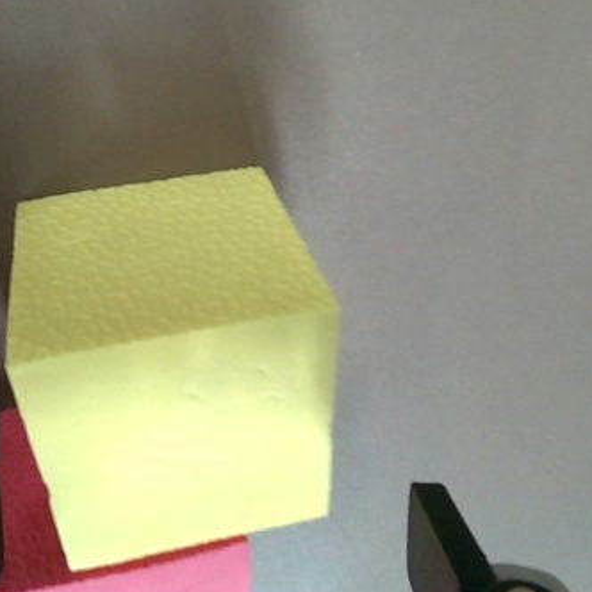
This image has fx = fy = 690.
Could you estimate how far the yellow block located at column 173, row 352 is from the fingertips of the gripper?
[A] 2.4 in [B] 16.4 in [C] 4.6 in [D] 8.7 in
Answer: A
